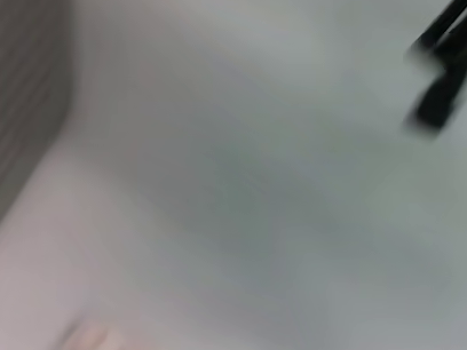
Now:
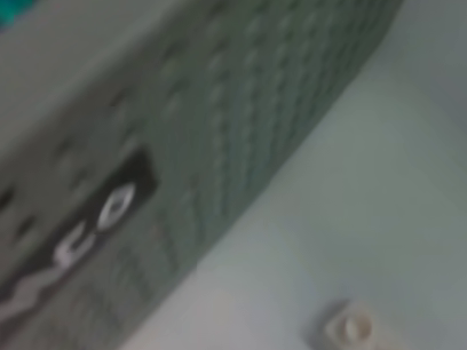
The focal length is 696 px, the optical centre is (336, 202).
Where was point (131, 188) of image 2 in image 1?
out of view
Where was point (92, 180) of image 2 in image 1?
out of view
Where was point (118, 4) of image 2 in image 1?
out of view
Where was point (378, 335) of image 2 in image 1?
[113, 339]
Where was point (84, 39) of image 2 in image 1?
out of view
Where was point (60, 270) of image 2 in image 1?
out of view
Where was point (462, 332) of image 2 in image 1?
[187, 320]
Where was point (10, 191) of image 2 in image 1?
out of view
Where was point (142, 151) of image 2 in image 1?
out of view
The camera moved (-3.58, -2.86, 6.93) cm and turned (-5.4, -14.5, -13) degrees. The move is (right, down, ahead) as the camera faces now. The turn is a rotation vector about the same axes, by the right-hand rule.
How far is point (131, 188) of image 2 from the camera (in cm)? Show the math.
In image 1: out of view, so can't triangulate
Depth ~ 12.5 cm
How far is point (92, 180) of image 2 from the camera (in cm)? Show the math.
In image 1: out of view, so can't triangulate
Depth ~ 10.8 cm
